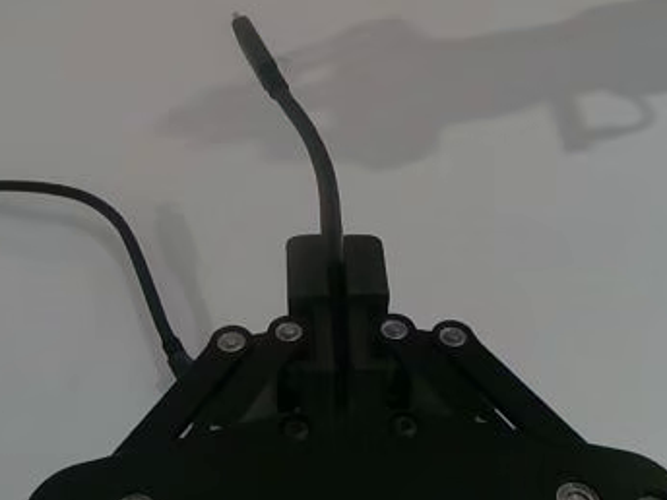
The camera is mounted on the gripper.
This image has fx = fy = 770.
Quick one: how much further out is the surface at (664, 202) than the surface at (600, 433) in inches? Round it. Tell me briefly. Answer: About 2 inches further away.
Looking at this photo, would you say the surface at (600, 363) is nearer to the camera than the surface at (322, 299)? Answer: No.
How much distance separates the camera from the surface at (256, 247) in inches? Round it. Tell me briefly. Answer: About 12 inches.
